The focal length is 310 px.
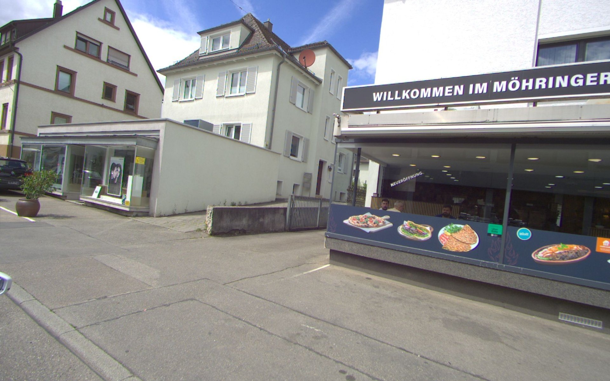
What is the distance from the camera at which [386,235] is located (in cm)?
605

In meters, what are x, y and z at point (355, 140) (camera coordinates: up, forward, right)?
(1.15, 6.44, 1.02)

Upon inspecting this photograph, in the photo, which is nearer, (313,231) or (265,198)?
(313,231)

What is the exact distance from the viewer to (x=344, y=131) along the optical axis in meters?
6.19

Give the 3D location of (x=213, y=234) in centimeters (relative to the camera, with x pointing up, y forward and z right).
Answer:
(-92, 859, -255)

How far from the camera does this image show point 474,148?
534 centimetres

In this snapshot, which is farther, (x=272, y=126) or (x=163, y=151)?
(x=272, y=126)

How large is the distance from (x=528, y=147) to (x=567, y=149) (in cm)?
48

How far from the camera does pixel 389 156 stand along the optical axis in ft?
25.8

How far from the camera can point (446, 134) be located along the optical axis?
206 inches

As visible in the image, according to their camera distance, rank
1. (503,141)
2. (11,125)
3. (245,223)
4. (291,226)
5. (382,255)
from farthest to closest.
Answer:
1. (11,125)
2. (291,226)
3. (245,223)
4. (382,255)
5. (503,141)

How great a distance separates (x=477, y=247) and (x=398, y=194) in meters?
4.62

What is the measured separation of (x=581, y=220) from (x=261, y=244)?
39.9 feet

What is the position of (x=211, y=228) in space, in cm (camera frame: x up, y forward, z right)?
(-77, 853, -257)

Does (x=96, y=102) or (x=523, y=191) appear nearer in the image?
(x=523, y=191)

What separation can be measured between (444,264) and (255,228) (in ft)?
19.9

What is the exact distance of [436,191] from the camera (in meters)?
14.9

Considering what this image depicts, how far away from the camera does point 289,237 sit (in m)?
10.3

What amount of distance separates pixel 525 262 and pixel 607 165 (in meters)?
2.93

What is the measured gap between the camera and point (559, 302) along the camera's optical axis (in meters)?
4.68

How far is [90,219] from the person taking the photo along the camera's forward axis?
898 centimetres

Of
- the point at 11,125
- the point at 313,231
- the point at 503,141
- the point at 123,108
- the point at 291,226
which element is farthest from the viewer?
the point at 123,108

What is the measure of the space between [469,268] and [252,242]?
5.36 meters
